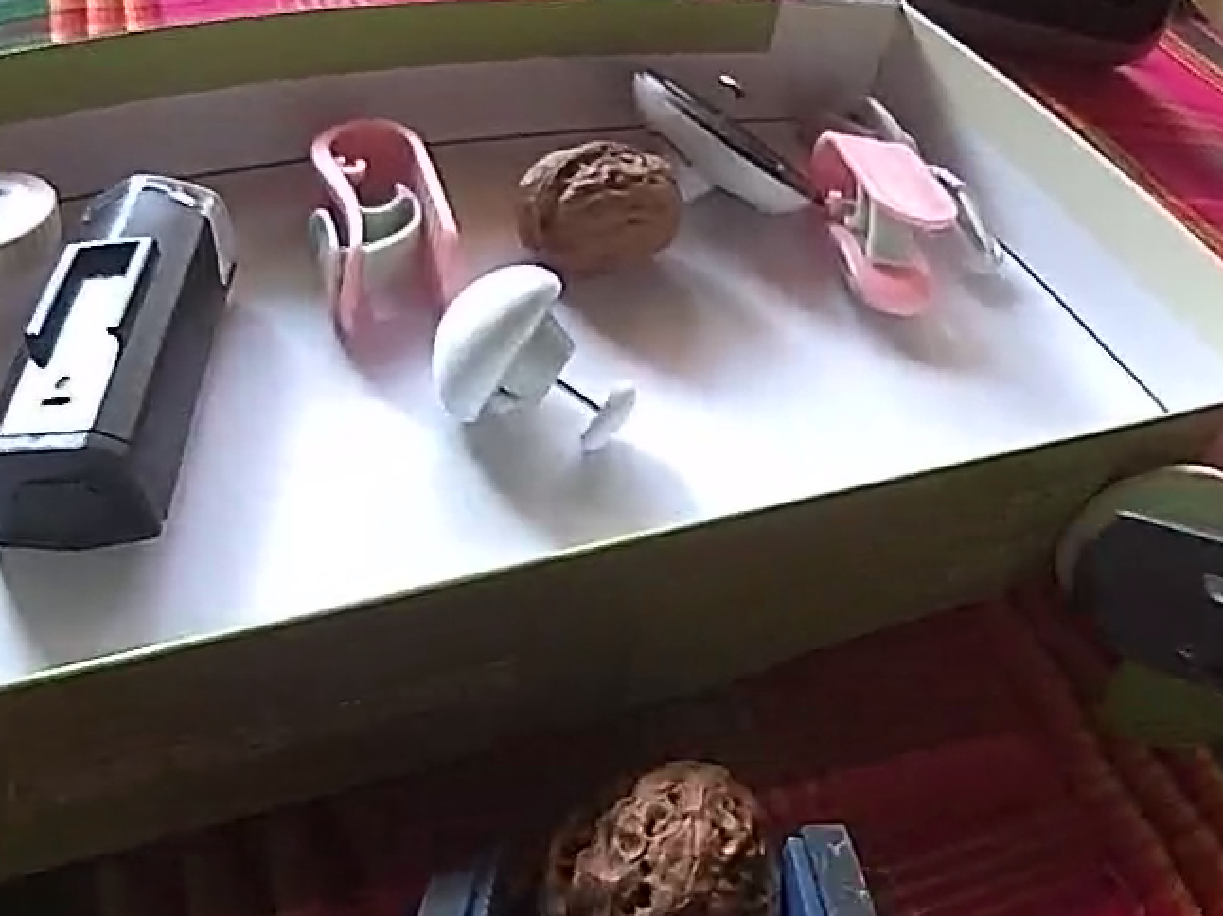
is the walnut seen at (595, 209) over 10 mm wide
yes
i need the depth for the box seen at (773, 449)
That's 0.193 m.
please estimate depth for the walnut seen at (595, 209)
I'd say 0.197 m.
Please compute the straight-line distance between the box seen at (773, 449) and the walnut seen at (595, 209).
Around 0.052 m.
